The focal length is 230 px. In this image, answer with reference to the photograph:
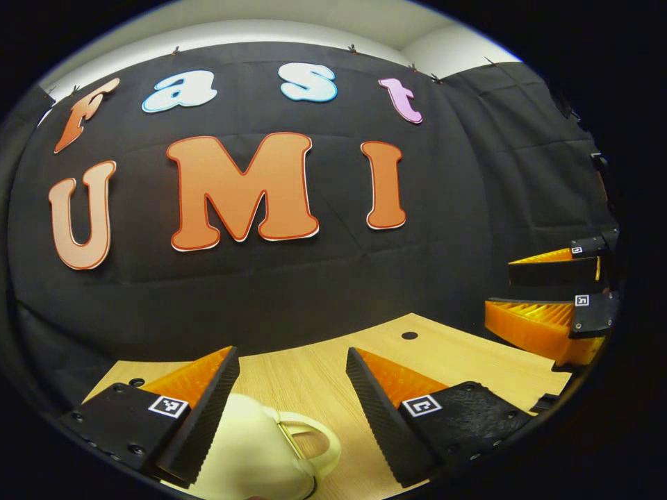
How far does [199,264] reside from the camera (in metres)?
0.503

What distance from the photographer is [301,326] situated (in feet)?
2.194

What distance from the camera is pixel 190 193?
462 millimetres

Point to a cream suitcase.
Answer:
[258, 451]

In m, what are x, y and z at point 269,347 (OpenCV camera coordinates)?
(-0.197, 0.361, 0.635)

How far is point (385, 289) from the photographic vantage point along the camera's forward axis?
785mm

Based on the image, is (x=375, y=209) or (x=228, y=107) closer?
(x=228, y=107)

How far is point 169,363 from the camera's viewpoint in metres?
0.508

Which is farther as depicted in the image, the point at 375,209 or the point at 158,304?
the point at 375,209

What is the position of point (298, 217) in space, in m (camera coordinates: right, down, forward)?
(-0.095, -0.102, 0.601)

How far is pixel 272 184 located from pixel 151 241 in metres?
0.373

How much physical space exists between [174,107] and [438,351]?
1236 millimetres

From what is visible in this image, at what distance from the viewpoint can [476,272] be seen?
94.8 centimetres

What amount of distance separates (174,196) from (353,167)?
53.5 centimetres

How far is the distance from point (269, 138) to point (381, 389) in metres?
0.652

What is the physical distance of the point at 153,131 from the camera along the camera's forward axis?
38.4cm

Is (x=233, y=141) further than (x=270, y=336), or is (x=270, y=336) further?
(x=270, y=336)

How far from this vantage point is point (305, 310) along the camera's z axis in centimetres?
66.5
